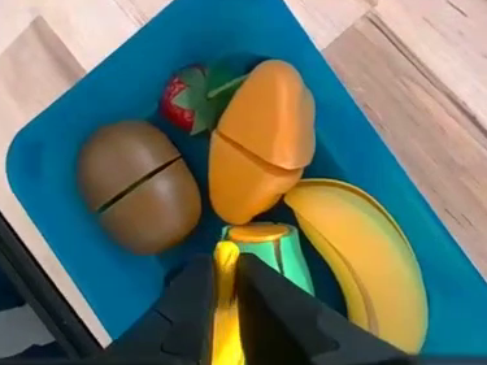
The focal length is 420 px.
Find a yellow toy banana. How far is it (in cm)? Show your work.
Pixel: (362, 257)
Edges: (336, 280), (406, 241)
Span in the image = sqrt((406 - 336)^2 + (280 - 241)^2) = 80 px
Real span: about 3.4 cm
Distance = focal length * real span / span in the image = 420 * 3.4 / 80 = 17.9 cm
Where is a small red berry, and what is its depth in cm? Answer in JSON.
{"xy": [181, 99], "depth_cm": 18.0}
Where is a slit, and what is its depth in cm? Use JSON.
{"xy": [138, 183], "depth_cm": 18.7}
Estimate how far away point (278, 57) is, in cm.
17.0
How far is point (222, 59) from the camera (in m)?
0.180
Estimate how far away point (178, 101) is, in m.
0.180
